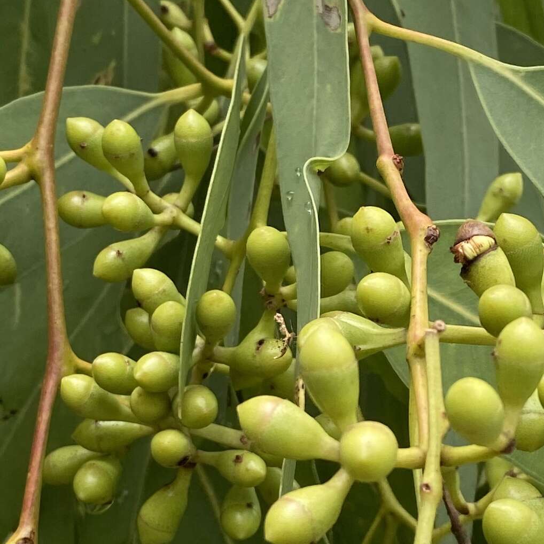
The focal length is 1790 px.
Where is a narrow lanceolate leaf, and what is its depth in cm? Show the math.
Position in the image: (212, 219)
Opposite edges: (179, 390), (242, 42)
Apparent size = √((242 - 179)² + (390 - 42)²) = 354 px
True size ≈ 4.5 cm
Distance from the camera = focal length × true size / apparent size = 1790 × 4.5 / 354 = 22.8 cm
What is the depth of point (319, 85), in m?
0.238
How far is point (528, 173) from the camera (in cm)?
24.8
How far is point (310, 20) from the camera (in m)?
0.244
